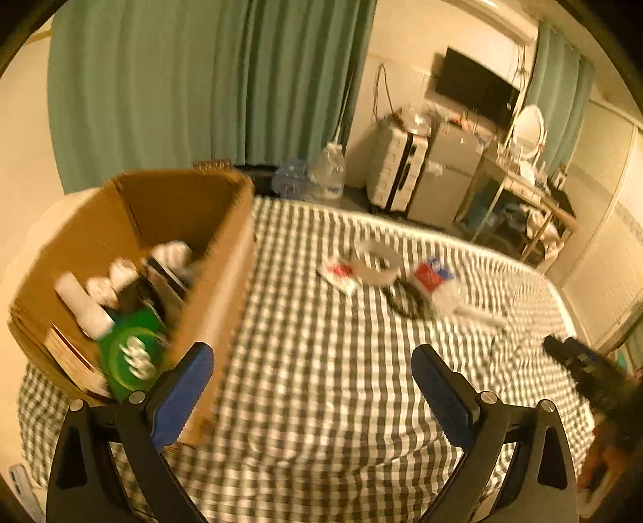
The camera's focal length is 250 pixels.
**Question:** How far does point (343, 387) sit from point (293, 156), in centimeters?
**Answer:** 198.2 centimeters

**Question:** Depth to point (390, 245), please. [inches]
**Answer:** 16.6 inches

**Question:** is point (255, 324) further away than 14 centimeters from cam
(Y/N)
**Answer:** Y

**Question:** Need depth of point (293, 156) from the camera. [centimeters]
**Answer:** 189.1 centimeters

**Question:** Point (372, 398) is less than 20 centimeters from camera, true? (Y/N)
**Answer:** N

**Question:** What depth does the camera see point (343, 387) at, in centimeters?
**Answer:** 26.5 centimeters

